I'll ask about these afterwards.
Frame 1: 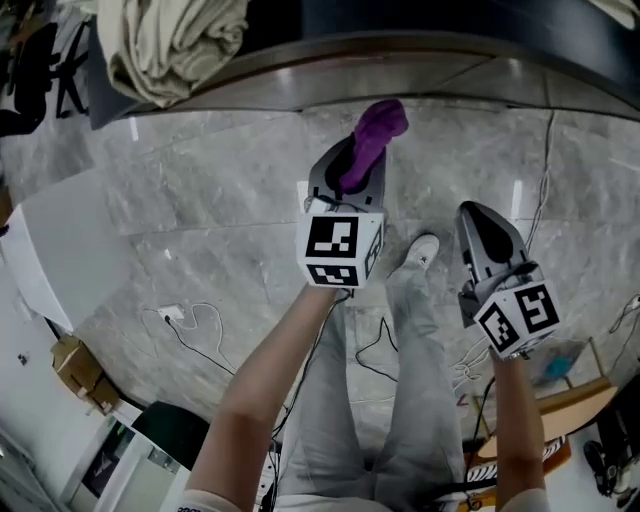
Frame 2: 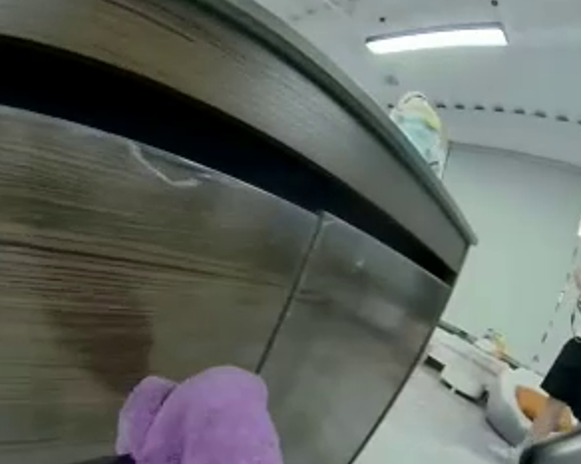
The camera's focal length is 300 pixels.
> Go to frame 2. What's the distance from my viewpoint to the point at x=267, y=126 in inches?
7.3 in
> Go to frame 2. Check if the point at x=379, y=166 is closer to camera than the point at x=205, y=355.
no
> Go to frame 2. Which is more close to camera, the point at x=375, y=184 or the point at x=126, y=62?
the point at x=126, y=62
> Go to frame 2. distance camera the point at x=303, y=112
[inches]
8.0 in
